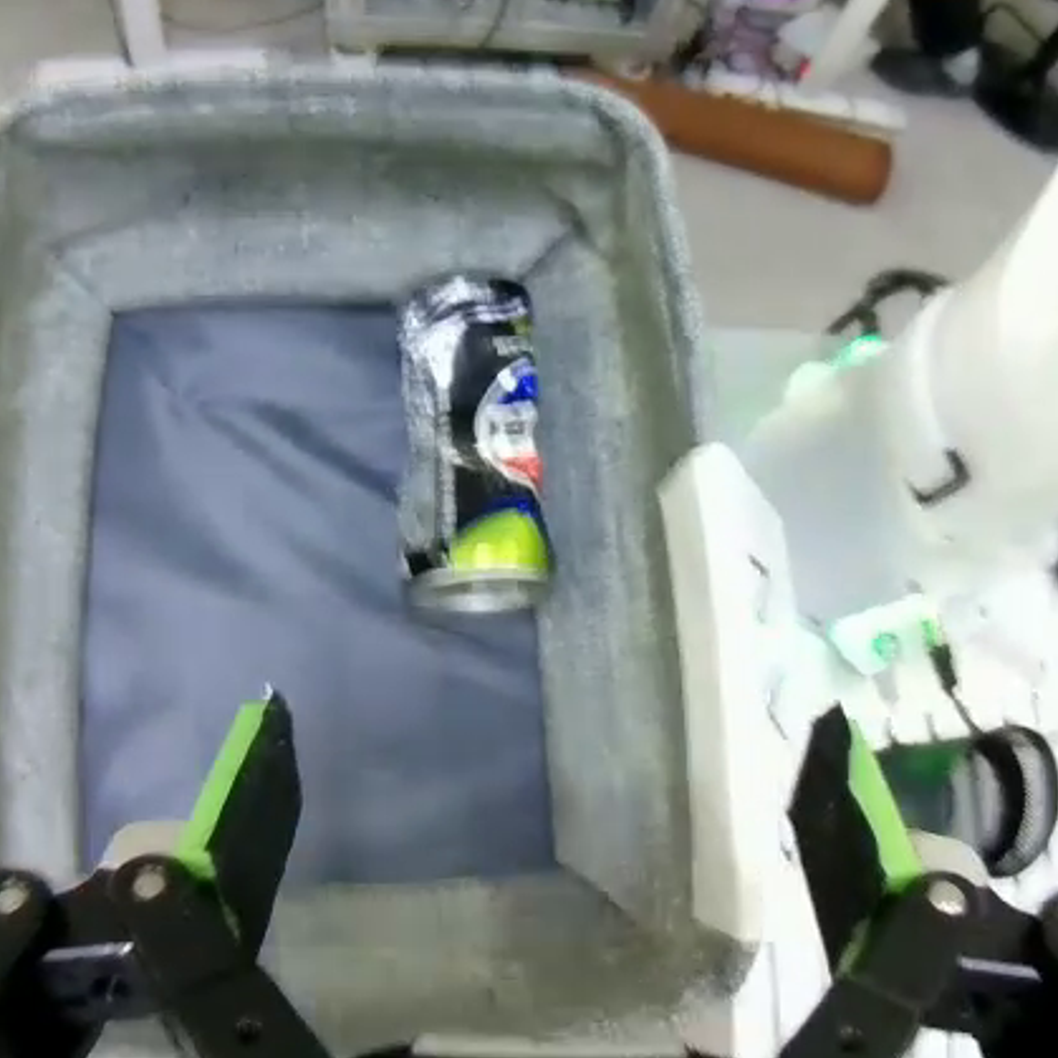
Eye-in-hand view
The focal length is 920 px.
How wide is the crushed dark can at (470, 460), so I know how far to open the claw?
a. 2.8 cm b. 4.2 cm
b.
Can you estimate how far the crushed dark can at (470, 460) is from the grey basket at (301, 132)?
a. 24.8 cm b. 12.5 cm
b.
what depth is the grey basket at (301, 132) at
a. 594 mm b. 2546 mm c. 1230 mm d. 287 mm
d.
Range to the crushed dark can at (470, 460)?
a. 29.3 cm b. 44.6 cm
a.
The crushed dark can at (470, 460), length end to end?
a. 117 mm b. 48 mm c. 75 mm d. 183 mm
a.
